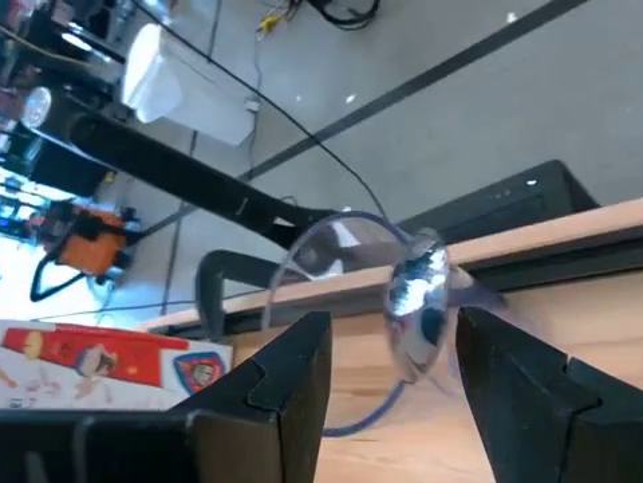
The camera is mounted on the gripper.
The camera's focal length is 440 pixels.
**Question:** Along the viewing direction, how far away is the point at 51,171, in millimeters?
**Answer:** 4016 mm

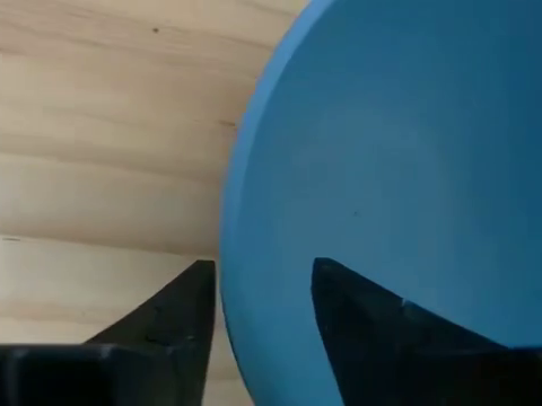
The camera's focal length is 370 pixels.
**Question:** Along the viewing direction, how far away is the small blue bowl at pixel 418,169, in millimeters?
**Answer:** 170 mm

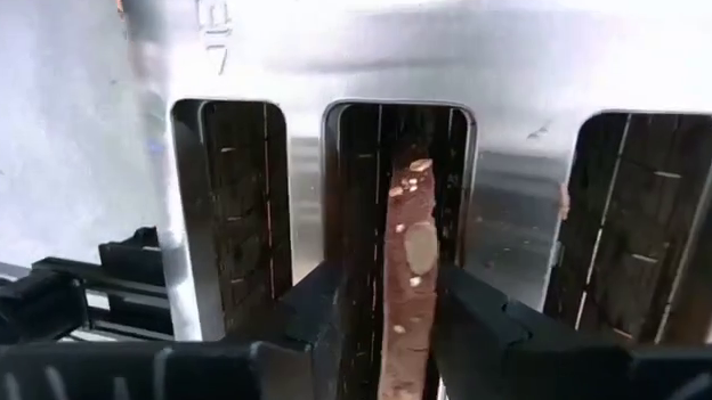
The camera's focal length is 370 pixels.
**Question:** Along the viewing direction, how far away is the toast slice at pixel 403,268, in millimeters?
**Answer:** 80 mm

